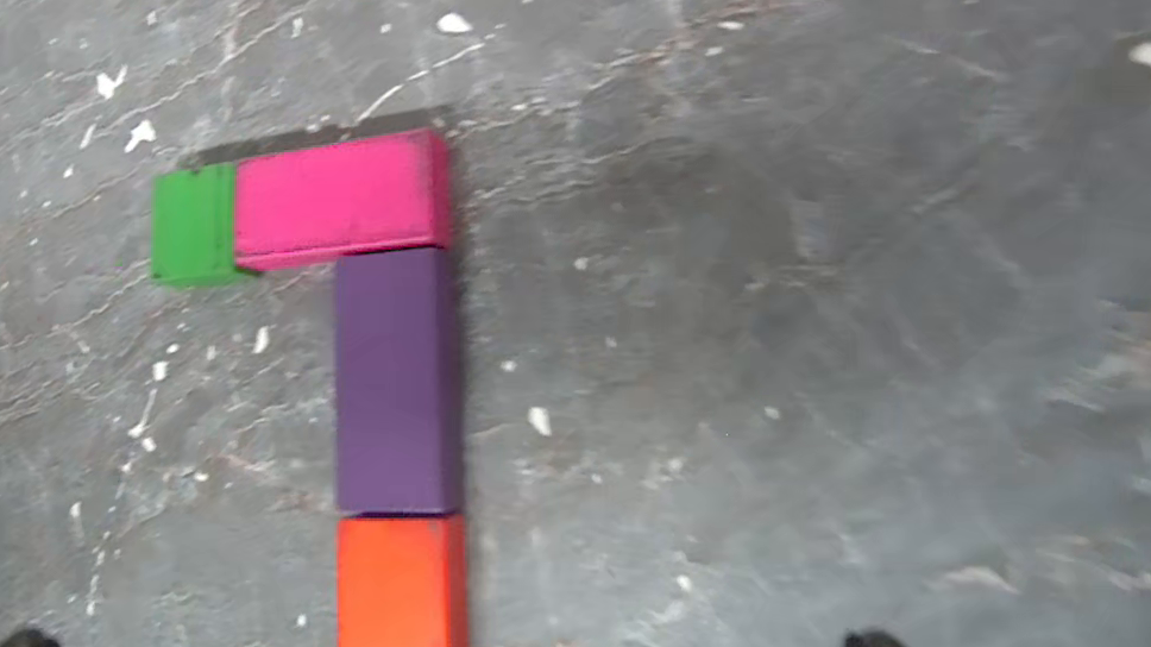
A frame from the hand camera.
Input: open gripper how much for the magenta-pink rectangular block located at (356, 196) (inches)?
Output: 1.1 inches
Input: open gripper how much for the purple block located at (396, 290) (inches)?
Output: 1.2 inches
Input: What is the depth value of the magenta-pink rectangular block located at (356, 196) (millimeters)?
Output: 211 millimeters
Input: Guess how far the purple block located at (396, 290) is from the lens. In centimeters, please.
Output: 20.3 centimeters
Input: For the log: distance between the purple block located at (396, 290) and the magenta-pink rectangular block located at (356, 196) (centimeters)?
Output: 2.6 centimeters
